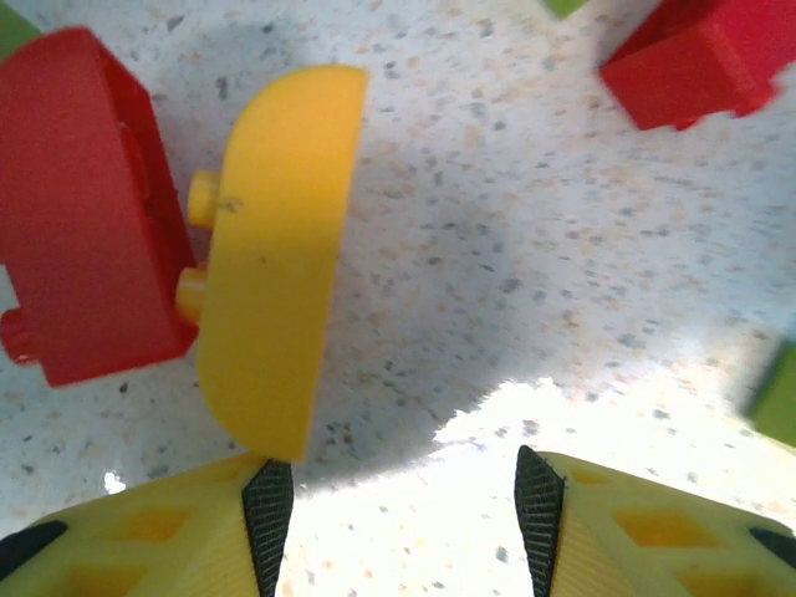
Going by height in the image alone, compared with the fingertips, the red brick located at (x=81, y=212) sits higher.
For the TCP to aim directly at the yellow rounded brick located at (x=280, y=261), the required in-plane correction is 1.9 centimeters to the left and 4.4 centimeters up.
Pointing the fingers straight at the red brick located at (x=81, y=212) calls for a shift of 4.5 centimeters to the left and 5.3 centimeters up.
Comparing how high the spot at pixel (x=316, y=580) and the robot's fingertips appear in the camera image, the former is lower.
